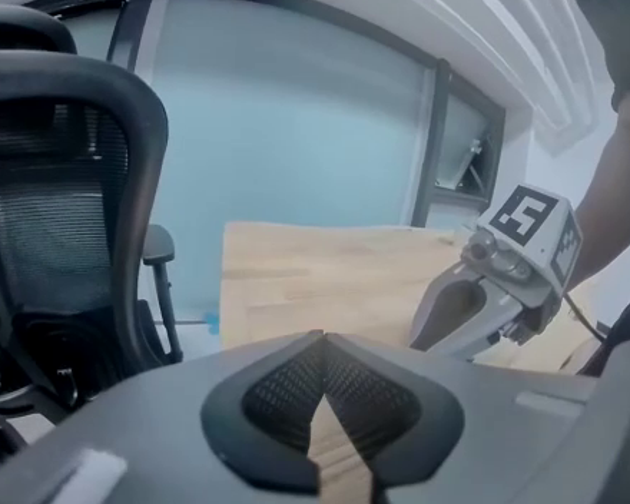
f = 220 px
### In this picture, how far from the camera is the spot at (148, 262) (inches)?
Seen from the camera, the spot at (148, 262) lies at a depth of 16.5 inches.

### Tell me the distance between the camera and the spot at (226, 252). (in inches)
The camera sees the spot at (226, 252) at a depth of 18.0 inches.

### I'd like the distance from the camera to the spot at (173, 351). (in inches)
In this image, the depth of the spot at (173, 351) is roughly 22.2 inches.

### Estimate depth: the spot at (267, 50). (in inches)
As far as I can tell, the spot at (267, 50) is 29.6 inches from the camera.

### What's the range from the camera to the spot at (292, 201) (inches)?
The distance between the camera and the spot at (292, 201) comes out to 43.6 inches.

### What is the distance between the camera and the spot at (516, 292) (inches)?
Looking through the camera, the spot at (516, 292) is about 5.7 inches away.

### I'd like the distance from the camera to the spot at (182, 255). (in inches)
In this image, the depth of the spot at (182, 255) is roughly 39.6 inches.

